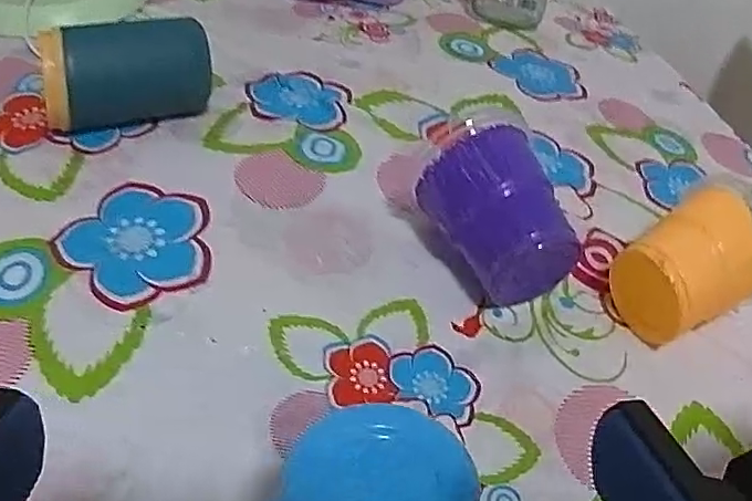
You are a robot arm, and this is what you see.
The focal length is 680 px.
Operator: Does the purple cup at 487,196 fit in 10 centimeters of space side to side? (Y/N)
Robot: Y.
Operator: The length of the purple cup at 487,196 is what?
Robot: Estimated 9.0 centimeters.
